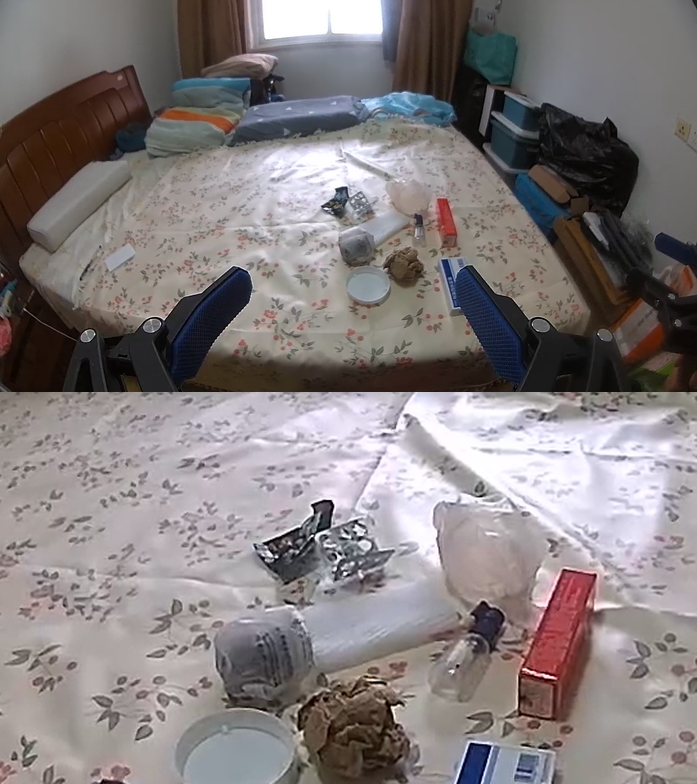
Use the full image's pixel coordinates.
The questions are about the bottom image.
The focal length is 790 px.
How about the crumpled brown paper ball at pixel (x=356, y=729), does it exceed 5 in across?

no

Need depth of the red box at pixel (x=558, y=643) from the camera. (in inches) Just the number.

23.8

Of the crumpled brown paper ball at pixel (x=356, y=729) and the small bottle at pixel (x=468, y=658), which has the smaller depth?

crumpled brown paper ball

